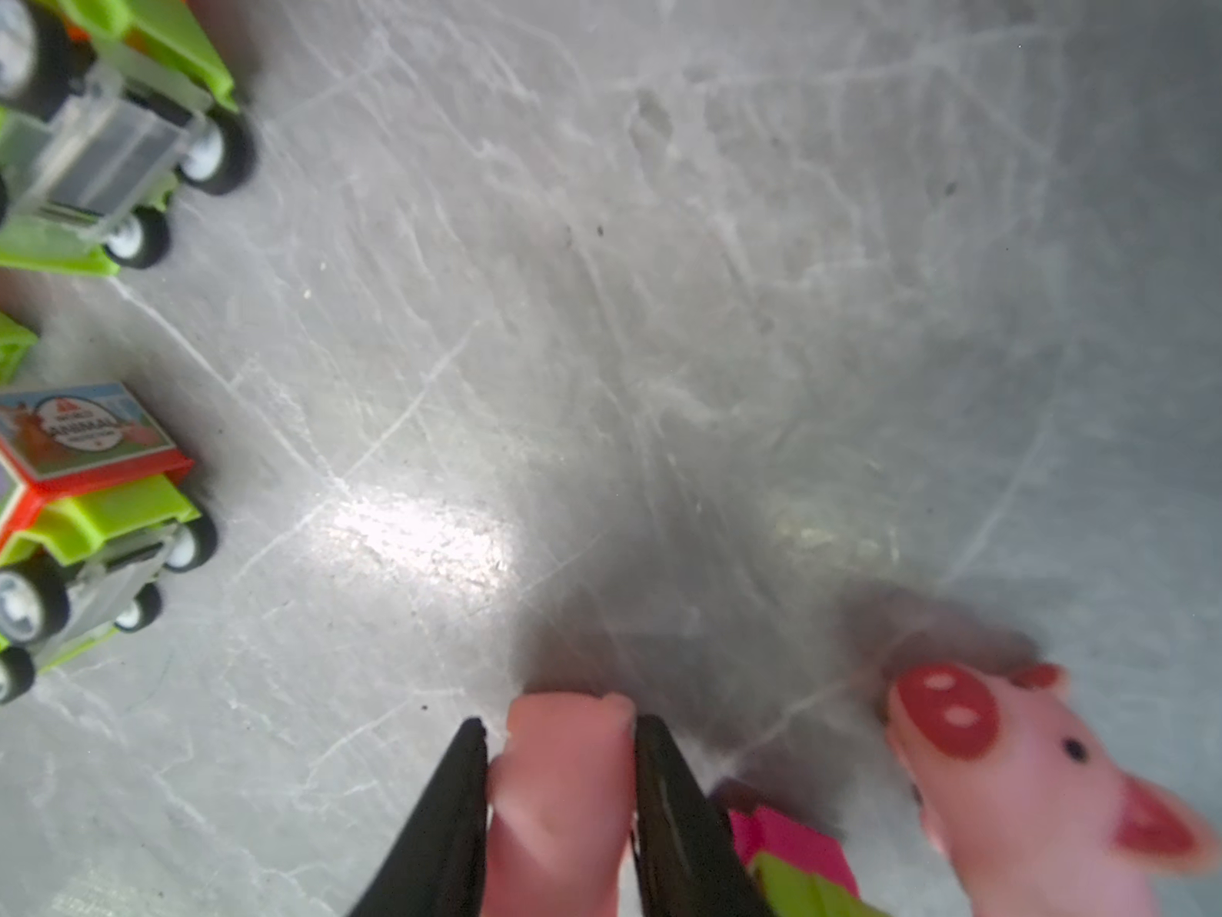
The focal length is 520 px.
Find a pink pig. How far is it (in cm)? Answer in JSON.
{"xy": [1053, 831], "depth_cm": 7.0}
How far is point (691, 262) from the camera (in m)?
0.09
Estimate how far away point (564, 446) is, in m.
0.10
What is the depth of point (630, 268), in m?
0.09
